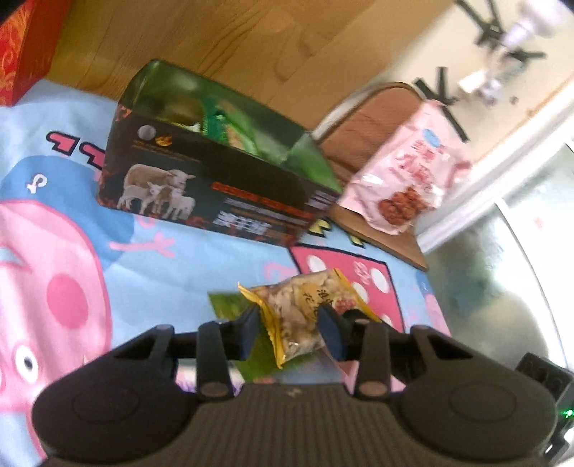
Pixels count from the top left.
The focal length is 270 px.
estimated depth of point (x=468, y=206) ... 54.6 cm
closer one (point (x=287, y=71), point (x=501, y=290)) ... point (x=287, y=71)
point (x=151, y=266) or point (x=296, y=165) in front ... point (x=151, y=266)
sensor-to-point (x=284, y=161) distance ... 32.7 cm
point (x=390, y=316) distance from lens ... 33.4 cm
